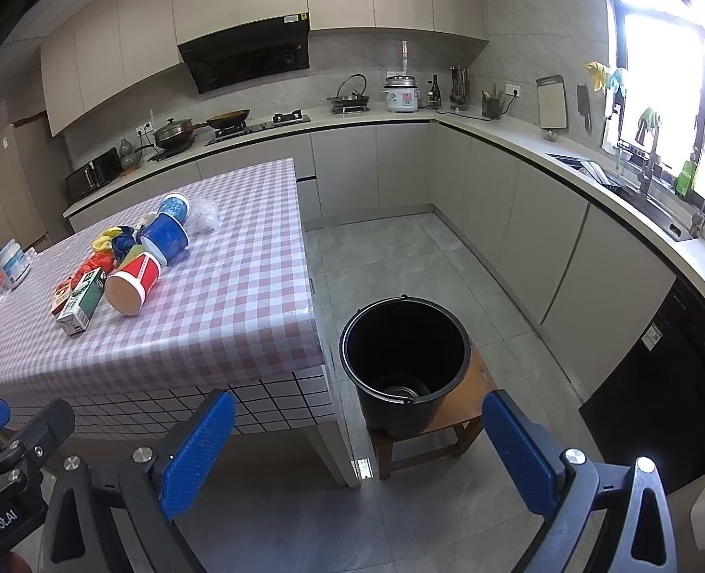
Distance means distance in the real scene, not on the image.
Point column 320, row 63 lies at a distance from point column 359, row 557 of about 115 inches.
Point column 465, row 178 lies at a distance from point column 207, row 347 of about 70 inches.
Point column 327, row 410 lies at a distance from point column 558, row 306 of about 46 inches.
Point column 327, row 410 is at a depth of 17 inches.
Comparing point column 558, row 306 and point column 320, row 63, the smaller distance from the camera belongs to point column 558, row 306.
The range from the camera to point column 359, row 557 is 26 inches.
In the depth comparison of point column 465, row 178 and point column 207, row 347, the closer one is point column 207, row 347.
